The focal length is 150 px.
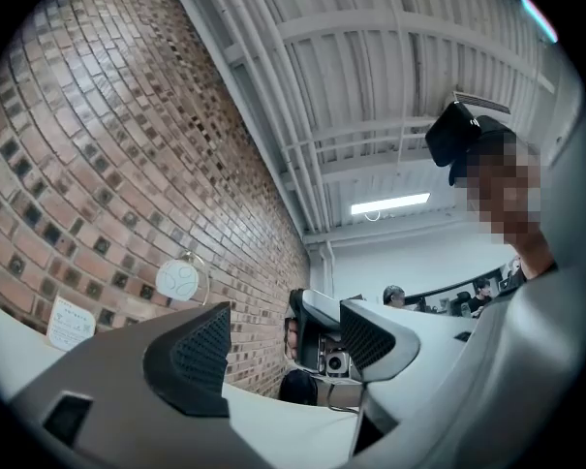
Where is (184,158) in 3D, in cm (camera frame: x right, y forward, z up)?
(-48.3, 50.9, 33.8)

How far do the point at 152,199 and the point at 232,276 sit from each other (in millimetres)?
554

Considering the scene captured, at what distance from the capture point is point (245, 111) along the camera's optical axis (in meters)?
1.060

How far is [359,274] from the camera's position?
2.813m

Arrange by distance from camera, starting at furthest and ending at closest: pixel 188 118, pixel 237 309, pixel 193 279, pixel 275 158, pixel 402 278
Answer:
pixel 402 278, pixel 275 158, pixel 237 309, pixel 188 118, pixel 193 279

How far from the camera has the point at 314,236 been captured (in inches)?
113.34

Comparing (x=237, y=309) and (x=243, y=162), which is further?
(x=243, y=162)

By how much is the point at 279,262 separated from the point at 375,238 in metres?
2.209

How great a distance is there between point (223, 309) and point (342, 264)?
3.217m

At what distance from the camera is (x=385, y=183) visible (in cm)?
224.0

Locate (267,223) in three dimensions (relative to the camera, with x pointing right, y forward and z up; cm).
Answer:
(-23.3, 133.2, 10.3)

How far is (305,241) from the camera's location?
2881 mm

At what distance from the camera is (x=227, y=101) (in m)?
0.815

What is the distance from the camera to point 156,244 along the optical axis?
384mm

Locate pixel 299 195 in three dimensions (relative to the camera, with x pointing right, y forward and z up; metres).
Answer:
(0.096, 1.981, 0.546)

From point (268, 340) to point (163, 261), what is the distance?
102.6 centimetres

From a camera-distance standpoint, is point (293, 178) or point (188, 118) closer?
point (188, 118)

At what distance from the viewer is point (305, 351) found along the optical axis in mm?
175

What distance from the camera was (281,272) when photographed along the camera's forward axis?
150.5 centimetres

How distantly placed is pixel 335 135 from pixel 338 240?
201.4 cm

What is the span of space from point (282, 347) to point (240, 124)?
82.55 inches

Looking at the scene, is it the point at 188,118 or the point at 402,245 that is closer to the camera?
the point at 188,118

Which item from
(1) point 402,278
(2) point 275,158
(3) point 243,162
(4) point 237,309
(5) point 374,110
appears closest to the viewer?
(4) point 237,309
